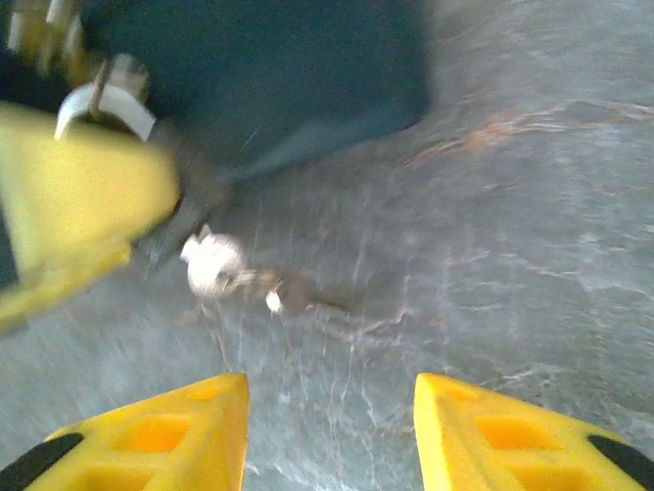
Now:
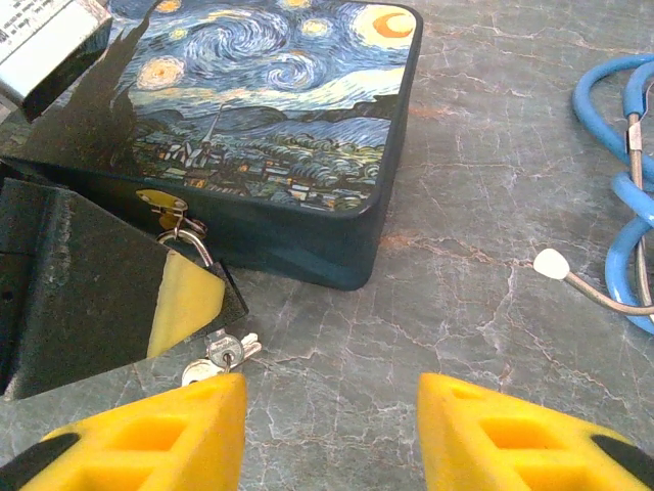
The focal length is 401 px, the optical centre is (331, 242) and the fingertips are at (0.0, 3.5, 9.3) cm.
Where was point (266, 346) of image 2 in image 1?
[347, 316]
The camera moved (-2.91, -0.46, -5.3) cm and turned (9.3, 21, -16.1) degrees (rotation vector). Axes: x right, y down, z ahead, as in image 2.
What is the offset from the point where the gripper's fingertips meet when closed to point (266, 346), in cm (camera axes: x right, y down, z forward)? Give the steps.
Match in image 1: (347, 316)
Lens distortion: small
Corrected for the turn = (347, 316) rotated by (-9.3, -21, 16.1) degrees = (160, 373)
Parallax in x = 160 - 266 = -106 px
Pixels from centre = 160 - 331 = -171 px
Depth = (focal length × move right - pixels from centre × move ahead) / parallax = (401 × (-2.91) - (-171) × (-5.3)) / (-106) = (-1166.91 - 906.3) / (-106) = -2073.21 / (-106) = 19.6 cm
Right of the camera = (x - centre x) × depth / focal length = (266 - 331) × 19.6 / 401 = -3.2 cm
Down from the camera = (y - centre y) × depth / focal length = (346 - 242) × 19.6 / 401 = 5.1 cm
Offset = (right, down, depth) - fingertips = (-3.2, 5.1, 19.6) - (0.0, 3.5, 9.3) = (-3.2, 1.6, 10.3) cm
Is that point where the fingertips would close? no
